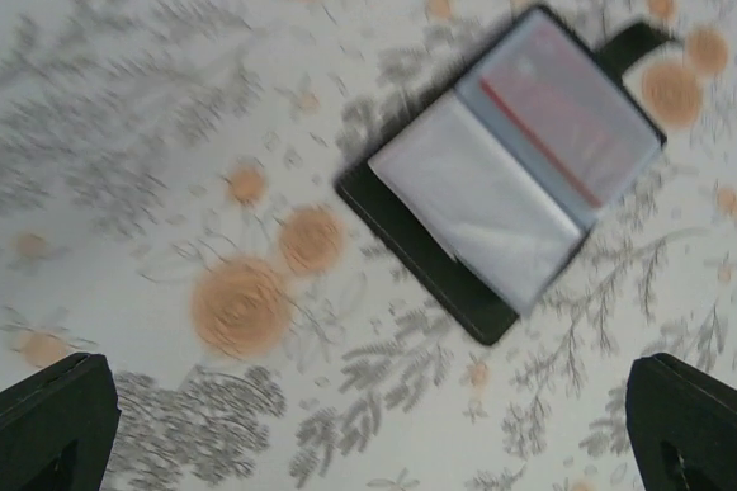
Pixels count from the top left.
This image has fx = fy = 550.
Prompt: If I poke the red credit card near (565, 118) on its left side, will it slide toward the centre of the photo?
A) yes
B) no
Response: B

Prompt: Assuming grippers parked at each side edge of the image and the closer one picks things up, will the right gripper pick up the red credit card near (565, 118)?
A) no
B) yes
Response: B

